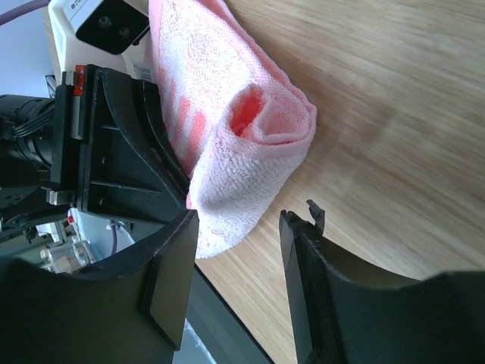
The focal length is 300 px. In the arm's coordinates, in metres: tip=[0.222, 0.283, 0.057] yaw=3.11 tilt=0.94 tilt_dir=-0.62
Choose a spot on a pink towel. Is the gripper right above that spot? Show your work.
Pink towel: pixel (239, 123)
Where the gripper would land: (269, 203)
Offset right in the picture ≈ -0.005 m
Offset up in the picture ≈ 0.046 m
Picture right, in the arm's axes = (cos(yaw), sin(yaw)) = (cos(3.11), sin(3.11)) = (-1.000, 0.032)
Picture up, in the arm's axes = (-sin(yaw), cos(yaw)) = (-0.032, -1.000)
Move = offset right × picture right + offset up × picture up = -0.005 × (-1.000, 0.032) + 0.046 × (-0.032, -1.000) = (0.004, -0.046) m
Target = tip + move = (0.222, 0.283) + (0.004, -0.046) = (0.226, 0.237) m
Length of the move = √(0.004² + (-0.046)²) = 0.046 m
Lined up (within 0.02 m)? 0.046 ≥ 0.02, so no
